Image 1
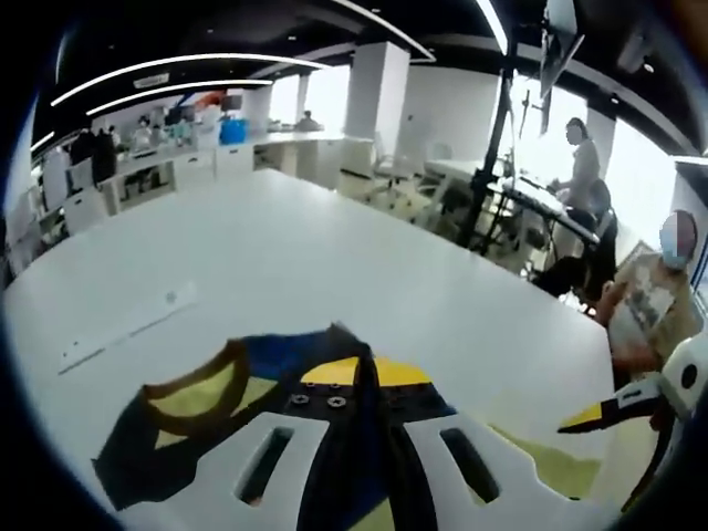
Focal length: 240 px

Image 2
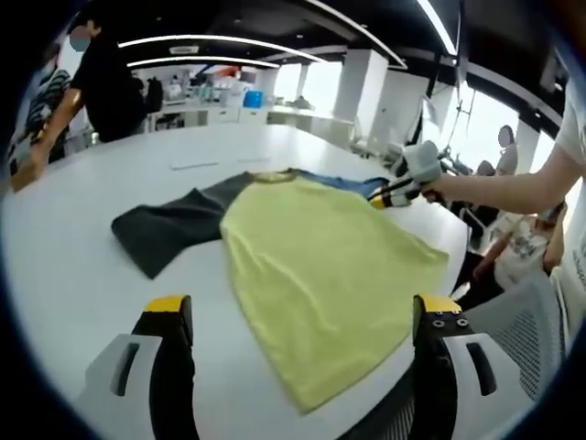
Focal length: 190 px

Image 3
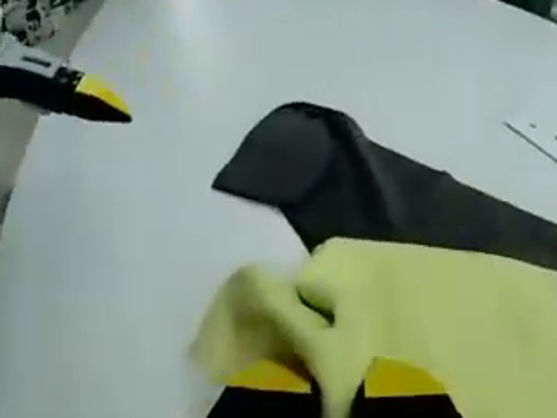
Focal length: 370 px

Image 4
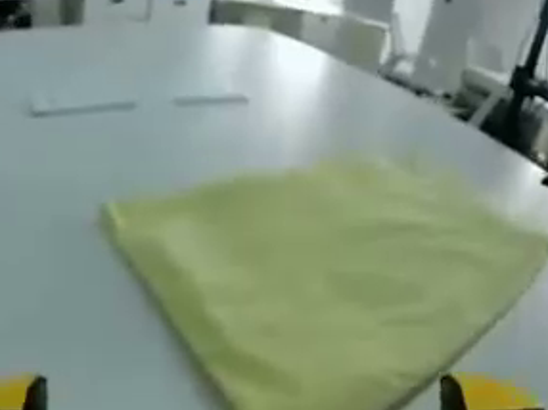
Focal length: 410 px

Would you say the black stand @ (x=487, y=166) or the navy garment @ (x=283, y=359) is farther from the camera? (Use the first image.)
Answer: the black stand
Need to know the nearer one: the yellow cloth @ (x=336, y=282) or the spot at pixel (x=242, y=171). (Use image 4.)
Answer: The closer one is the yellow cloth @ (x=336, y=282).
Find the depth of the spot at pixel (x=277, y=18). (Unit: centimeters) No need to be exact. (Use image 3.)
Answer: Looks like 71 cm.
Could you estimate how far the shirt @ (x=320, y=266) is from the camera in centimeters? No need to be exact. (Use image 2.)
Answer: About 25 cm.
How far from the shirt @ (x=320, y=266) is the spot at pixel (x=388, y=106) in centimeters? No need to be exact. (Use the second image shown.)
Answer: The distance is about 526 cm.
